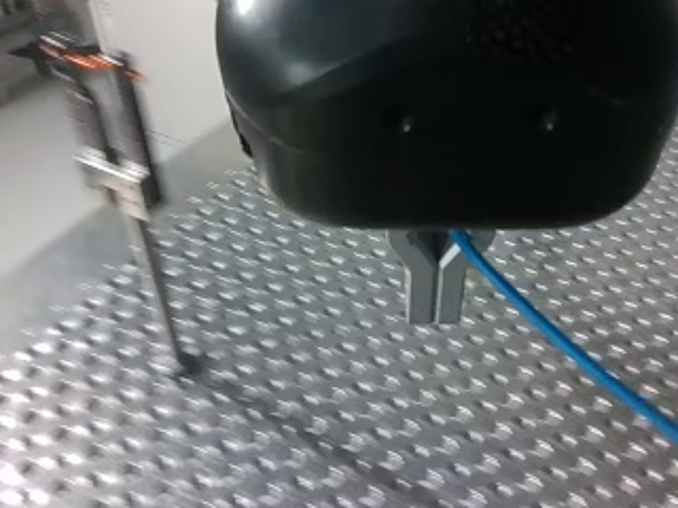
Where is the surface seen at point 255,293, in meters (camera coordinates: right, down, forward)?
(-0.049, 0.023, 0.385)

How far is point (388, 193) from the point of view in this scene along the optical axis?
0.090m

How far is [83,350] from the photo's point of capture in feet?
1.150

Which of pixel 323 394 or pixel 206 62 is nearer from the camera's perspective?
pixel 323 394

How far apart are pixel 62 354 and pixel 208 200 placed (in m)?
0.151

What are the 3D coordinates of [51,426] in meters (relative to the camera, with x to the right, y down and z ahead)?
(-0.135, 0.082, 0.314)

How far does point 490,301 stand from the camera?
0.379 meters

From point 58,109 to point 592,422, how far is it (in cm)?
197.7

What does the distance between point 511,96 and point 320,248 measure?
0.340m

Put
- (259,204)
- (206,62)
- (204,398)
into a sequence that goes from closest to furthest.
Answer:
(204,398), (259,204), (206,62)

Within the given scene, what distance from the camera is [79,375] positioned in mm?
337

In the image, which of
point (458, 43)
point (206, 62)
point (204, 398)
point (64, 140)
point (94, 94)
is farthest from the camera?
point (64, 140)

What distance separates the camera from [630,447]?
1.000 ft

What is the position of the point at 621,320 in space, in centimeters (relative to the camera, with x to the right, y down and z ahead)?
(16.5, 3.9, 36.7)

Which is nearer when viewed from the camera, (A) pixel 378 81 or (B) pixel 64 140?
(A) pixel 378 81

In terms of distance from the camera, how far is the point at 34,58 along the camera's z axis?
80.59 inches

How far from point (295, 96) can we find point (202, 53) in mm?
1578

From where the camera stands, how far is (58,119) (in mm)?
1923

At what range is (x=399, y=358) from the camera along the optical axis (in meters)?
0.350

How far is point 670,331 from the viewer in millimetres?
361

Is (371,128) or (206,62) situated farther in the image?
(206,62)

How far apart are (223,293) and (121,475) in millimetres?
121

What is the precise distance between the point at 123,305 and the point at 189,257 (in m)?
0.053
